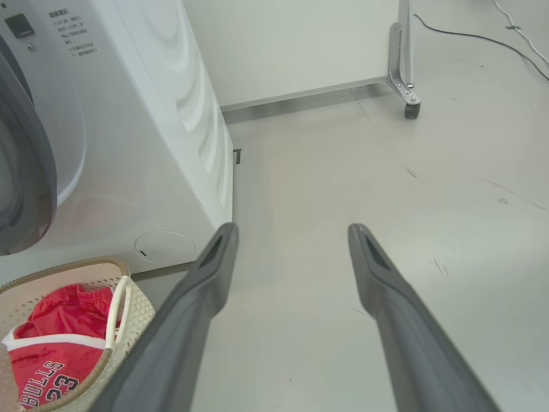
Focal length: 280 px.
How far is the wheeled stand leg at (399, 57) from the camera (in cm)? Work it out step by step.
Real size ≈ 27.2 cm
Edges: (395, 23), (407, 117)
Size in pixels = √((407 - 395)² + (117 - 23)²) = 95 px
Depth = focal length · real size / size in pixels = 280 · 27.2 / 95 = 80.2 cm
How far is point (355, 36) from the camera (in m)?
0.818
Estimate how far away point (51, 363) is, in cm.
36.4
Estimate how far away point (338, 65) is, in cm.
87.7
